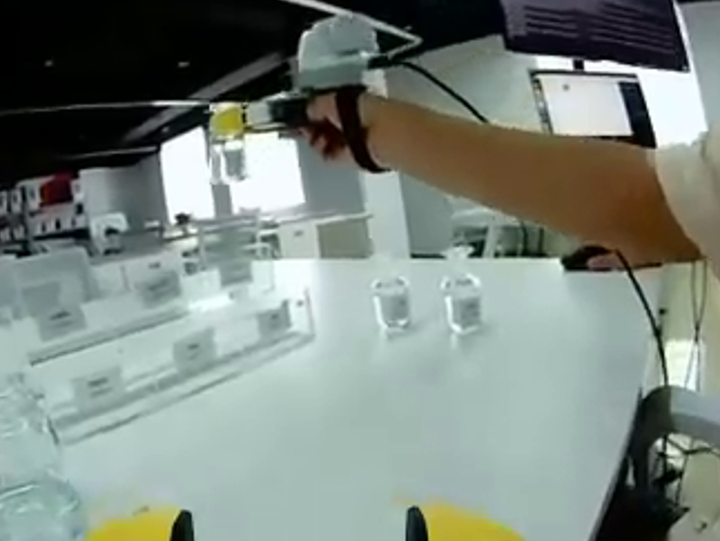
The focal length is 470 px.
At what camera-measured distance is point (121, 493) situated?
0.828 ft

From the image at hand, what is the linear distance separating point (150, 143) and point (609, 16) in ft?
17.797

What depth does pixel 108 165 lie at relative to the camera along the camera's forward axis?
5.185m

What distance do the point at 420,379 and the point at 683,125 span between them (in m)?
4.347

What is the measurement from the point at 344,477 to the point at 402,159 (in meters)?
0.273

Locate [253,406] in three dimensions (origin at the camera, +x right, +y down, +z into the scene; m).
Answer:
(-0.090, 0.117, 0.384)

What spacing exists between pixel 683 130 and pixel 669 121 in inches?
5.90

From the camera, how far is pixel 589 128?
0.973m

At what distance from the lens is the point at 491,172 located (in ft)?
1.248

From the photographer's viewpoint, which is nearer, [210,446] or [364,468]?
[364,468]

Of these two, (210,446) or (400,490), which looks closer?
(400,490)

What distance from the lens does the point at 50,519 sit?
102 millimetres

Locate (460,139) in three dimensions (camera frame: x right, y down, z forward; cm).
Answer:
(8.8, -11.2, 38.8)

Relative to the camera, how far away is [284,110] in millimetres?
439

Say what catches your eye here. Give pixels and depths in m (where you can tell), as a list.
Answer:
- clear tiered reagent rack (166, 337)
- bottle (230, 154): 0.498 m

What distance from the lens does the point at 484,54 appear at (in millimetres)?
4812

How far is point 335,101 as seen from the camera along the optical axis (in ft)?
1.376

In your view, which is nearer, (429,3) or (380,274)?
(380,274)
